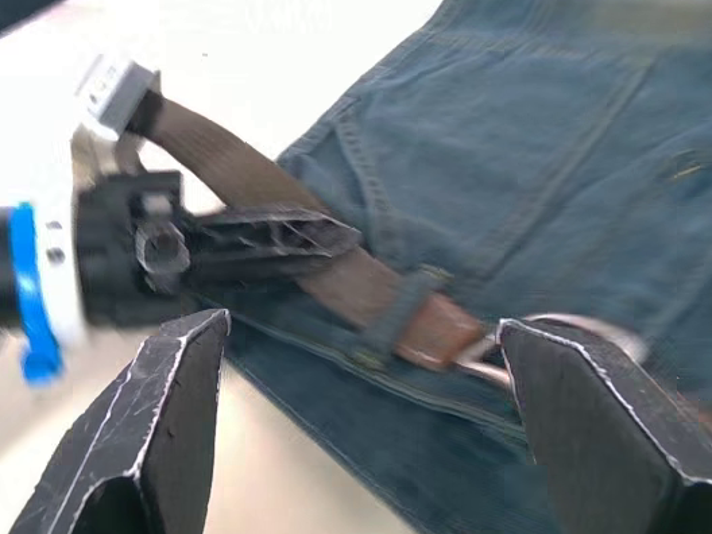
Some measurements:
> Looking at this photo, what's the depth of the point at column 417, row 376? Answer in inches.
7.3 in
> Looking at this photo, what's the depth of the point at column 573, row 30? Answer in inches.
12.4 in
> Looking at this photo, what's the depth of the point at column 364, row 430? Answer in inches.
7.1 in
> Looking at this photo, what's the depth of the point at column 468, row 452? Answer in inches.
6.6 in
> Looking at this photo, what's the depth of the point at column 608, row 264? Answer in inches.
8.0 in
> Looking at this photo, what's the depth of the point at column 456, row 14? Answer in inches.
14.8 in
